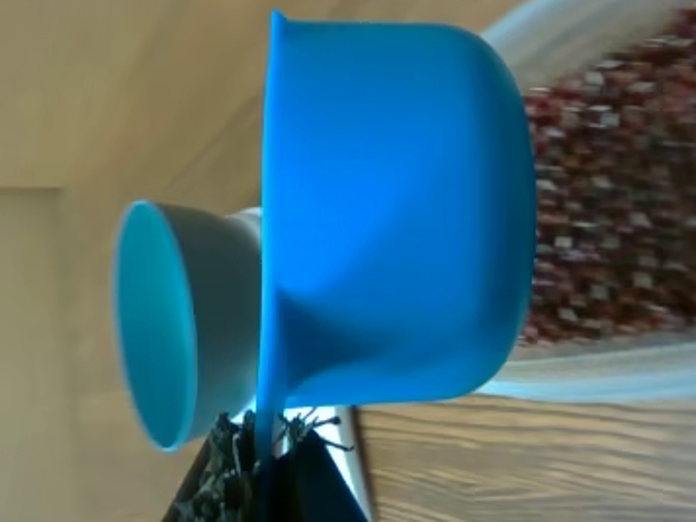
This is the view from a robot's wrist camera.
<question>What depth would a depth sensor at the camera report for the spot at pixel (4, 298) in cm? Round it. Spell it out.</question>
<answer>One hundred three centimetres.</answer>
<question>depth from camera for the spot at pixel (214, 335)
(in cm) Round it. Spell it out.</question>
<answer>Thirty-six centimetres.</answer>
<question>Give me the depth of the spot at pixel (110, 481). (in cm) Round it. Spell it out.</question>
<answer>Ninety-one centimetres.</answer>
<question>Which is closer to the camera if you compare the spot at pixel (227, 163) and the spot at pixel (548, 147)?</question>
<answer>The spot at pixel (548, 147).</answer>
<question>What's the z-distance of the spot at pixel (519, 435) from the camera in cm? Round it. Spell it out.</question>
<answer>Thirty-one centimetres.</answer>
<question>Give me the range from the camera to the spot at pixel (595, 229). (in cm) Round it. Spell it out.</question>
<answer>Twenty-one centimetres.</answer>
